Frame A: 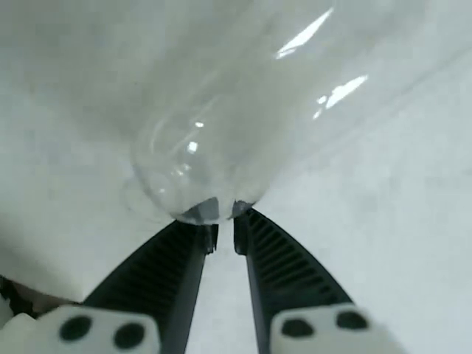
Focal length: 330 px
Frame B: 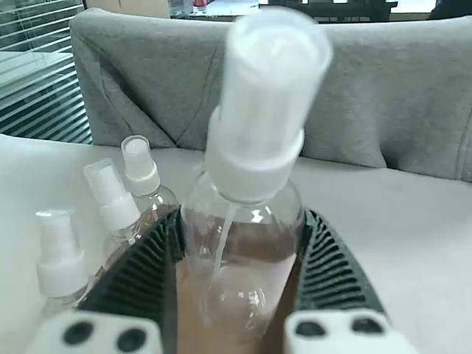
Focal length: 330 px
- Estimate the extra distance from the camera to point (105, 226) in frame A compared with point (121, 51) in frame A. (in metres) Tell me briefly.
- Looks like 0.036 m.
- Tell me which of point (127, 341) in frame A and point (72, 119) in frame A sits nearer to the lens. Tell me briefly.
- point (127, 341) in frame A
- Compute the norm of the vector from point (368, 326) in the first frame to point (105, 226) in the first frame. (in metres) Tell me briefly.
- Roughly 0.120 m in a straight line.
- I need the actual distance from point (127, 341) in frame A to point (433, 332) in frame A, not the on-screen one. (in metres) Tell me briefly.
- About 0.155 m apart.
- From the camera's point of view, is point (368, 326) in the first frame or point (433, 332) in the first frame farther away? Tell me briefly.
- Point (433, 332) in the first frame sits farther back.
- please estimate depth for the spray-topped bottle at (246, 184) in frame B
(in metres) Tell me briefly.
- About 0.098 m from the camera.
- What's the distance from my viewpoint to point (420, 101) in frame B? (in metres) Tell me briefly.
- I'd estimate 0.355 m.
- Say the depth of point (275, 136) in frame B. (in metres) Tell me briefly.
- It's roughly 0.084 m from the lens.
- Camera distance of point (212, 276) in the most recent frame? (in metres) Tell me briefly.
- Maybe 0.129 m.
